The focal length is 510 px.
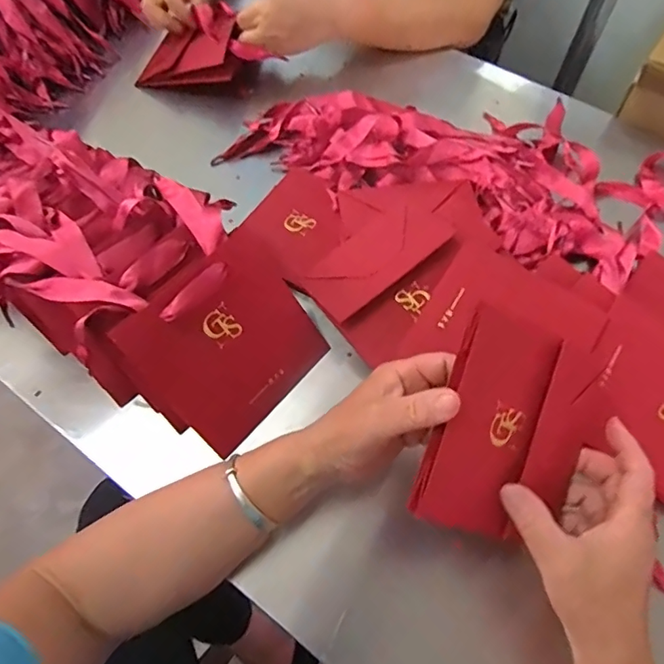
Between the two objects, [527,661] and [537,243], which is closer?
[527,661]

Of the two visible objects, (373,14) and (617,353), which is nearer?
(617,353)

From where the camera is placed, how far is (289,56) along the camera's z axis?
68.2cm

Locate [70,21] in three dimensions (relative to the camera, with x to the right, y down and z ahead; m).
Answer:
(-0.370, -0.439, 0.723)

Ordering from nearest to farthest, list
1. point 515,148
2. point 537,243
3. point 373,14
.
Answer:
point 537,243, point 515,148, point 373,14

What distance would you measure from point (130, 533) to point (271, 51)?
1.986 ft

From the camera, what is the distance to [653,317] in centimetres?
48.6

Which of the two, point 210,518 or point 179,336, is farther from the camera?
point 179,336

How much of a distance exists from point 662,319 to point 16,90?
78.1cm

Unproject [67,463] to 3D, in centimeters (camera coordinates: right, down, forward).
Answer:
(-72.1, 35.9, 139.4)

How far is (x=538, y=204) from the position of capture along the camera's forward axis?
0.544 metres

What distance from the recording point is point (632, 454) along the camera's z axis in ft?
1.112

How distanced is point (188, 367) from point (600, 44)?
4.237ft

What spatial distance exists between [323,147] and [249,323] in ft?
0.850

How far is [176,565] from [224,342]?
169mm

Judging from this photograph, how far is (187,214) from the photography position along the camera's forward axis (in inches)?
17.01

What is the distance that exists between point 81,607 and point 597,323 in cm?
45.4

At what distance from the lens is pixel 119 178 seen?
1.540ft

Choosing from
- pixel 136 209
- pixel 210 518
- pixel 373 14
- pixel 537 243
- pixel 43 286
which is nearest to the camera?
pixel 210 518

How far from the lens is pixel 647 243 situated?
0.544 meters

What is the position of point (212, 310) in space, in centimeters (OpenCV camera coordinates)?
(-9.6, -1.8, 41.0)

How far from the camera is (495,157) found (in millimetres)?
536

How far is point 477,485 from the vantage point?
318 millimetres
